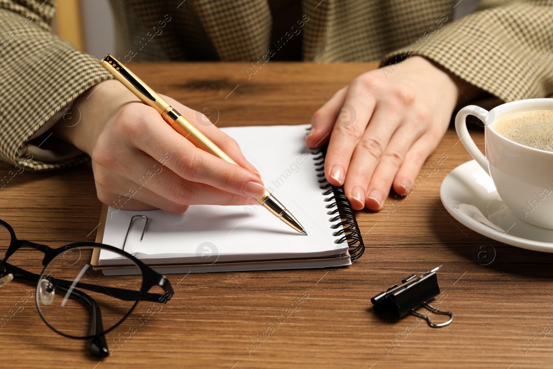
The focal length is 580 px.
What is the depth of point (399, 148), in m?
0.355
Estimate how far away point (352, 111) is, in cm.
36.5
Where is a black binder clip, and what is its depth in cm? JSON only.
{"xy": [412, 298], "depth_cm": 24.7}
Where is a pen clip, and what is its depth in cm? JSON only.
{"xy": [125, 74], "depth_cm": 29.6}
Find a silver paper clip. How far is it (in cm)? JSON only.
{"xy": [131, 225], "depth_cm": 29.0}
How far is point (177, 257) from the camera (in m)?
0.266
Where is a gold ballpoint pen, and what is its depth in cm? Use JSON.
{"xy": [189, 131], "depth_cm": 29.2}
